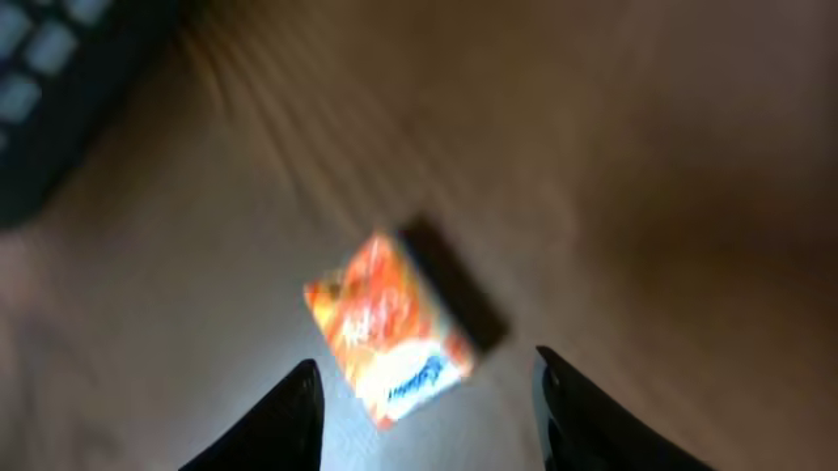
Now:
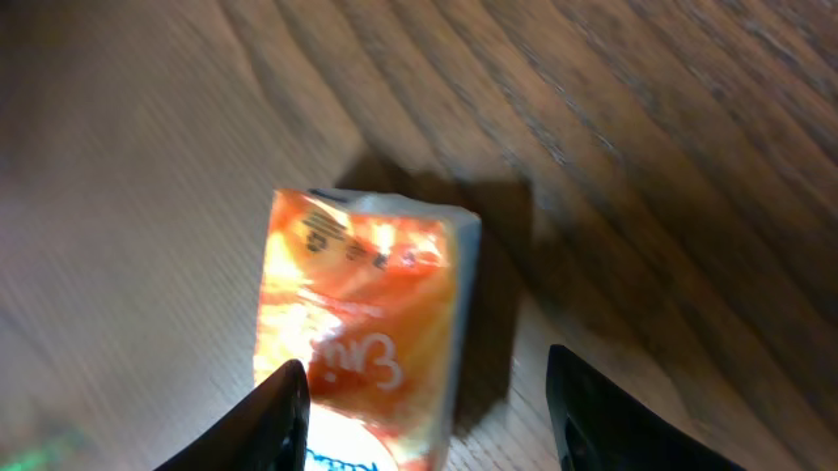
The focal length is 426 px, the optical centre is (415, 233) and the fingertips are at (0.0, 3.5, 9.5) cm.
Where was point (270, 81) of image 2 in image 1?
[302, 189]
